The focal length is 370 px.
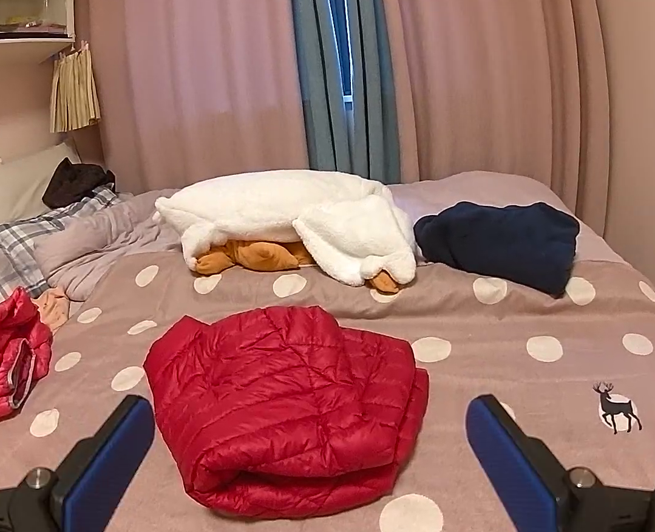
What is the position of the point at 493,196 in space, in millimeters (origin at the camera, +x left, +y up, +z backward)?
(-505, 218, -1049)

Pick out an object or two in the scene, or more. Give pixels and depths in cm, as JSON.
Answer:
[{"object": "folded red jacket", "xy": [283, 411], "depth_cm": 35.2}, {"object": "white fleece", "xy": [289, 224], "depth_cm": 78.4}]

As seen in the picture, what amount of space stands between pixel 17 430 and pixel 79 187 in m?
1.146

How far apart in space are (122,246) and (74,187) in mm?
511

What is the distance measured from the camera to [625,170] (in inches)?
43.08

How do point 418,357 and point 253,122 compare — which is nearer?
point 418,357

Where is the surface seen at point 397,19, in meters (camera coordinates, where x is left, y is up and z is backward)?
(-0.261, 0.904, -1.128)

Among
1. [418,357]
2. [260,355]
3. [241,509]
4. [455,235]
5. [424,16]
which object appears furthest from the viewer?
[424,16]

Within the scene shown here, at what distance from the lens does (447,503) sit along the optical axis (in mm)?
328

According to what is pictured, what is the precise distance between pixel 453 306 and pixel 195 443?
504mm

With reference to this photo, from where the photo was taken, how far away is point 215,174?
1548mm

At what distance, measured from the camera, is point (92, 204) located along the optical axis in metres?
1.254

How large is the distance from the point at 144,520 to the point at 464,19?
1.618 metres

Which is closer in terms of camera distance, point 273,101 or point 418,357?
point 418,357

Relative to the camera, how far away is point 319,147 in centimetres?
140.4

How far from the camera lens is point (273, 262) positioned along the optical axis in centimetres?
78.4

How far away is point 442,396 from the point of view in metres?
0.485

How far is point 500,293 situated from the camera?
639 mm
